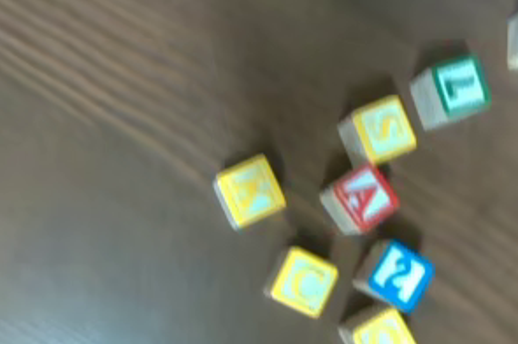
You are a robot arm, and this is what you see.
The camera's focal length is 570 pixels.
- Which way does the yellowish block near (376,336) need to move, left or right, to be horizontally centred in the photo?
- Left.
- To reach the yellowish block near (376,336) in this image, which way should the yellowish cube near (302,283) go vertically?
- Down.
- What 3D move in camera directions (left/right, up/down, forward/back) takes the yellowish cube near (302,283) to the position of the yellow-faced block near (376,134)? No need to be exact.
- Right: 2 inches, up: 3 inches, forward: 0 inches.
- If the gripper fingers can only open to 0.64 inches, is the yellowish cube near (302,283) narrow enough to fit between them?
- No.
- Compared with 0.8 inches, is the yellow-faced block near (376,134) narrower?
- No.
